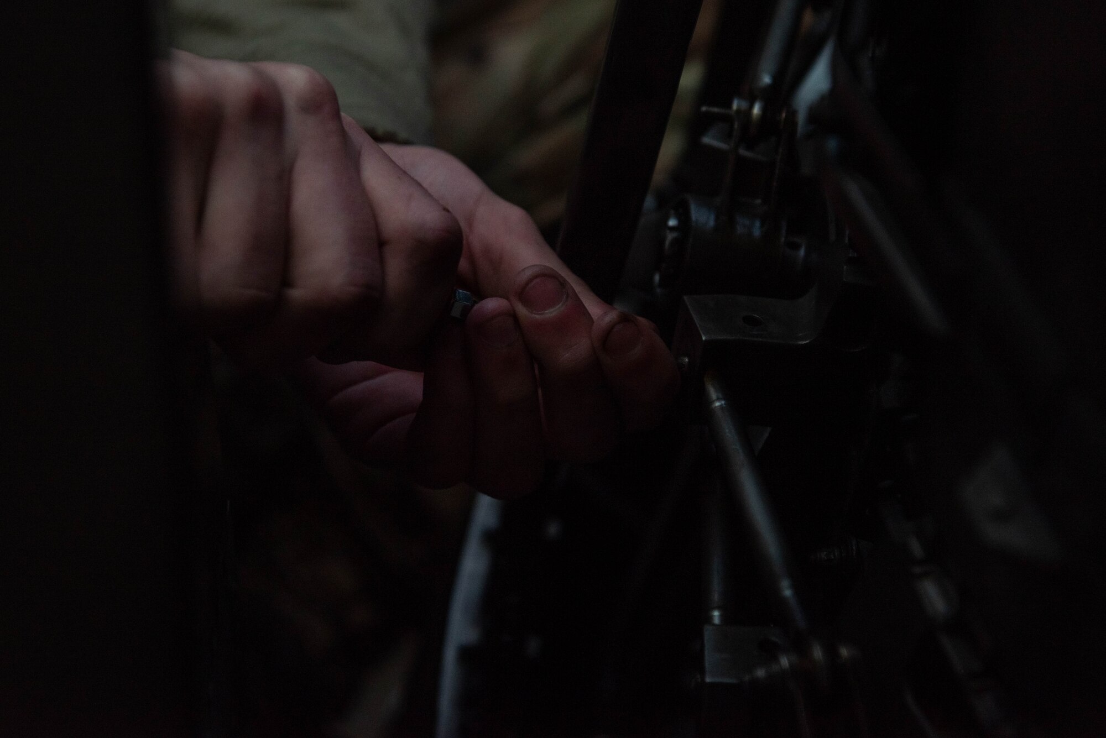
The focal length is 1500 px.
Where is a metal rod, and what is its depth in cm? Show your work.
Position in the image: (752, 503)
Opposite edges: (708, 372), (798, 633)
Size in the image = sqrt((798 - 708)^2 + (633 - 372)^2) = 276 px
Real size: about 8.5 cm
Depth = focal length * real size / size in the image = 1500 * 8.5 / 276 = 46.2 cm
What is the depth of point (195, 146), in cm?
46.7
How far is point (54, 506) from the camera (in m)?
0.360
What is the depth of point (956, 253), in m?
0.398
